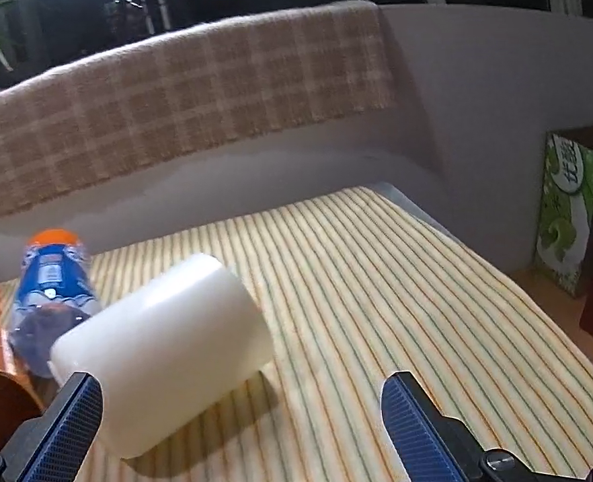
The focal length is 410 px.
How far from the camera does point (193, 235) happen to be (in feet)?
1.312

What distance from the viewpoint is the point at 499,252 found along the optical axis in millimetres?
643

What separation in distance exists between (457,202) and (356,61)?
0.853 ft

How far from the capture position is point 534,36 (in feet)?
1.587

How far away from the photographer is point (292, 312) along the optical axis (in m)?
0.276

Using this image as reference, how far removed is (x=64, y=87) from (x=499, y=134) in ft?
1.859

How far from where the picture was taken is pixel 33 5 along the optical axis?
35.06 inches

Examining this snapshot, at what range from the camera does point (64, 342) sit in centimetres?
16.5

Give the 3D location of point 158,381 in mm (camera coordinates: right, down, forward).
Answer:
(-59, 61, 165)

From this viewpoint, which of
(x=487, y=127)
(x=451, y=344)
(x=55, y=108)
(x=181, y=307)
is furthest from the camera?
(x=487, y=127)

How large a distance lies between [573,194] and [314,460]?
593mm

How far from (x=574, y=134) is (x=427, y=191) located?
0.975 ft

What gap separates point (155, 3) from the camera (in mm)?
466

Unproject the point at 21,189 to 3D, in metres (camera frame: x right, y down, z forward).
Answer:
(-0.299, -0.061, 0.377)

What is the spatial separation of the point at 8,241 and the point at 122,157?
175 mm

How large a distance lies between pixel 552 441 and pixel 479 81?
474 millimetres

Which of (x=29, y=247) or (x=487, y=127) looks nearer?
(x=29, y=247)

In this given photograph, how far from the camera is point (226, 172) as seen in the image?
44.8cm

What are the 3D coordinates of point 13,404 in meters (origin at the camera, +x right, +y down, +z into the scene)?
(-0.162, 0.095, 0.184)

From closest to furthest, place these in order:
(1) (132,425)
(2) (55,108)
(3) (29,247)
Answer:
(1) (132,425) → (3) (29,247) → (2) (55,108)

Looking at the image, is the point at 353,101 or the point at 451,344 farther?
the point at 353,101

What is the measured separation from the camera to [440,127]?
0.509 m

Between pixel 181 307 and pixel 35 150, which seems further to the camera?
pixel 35 150
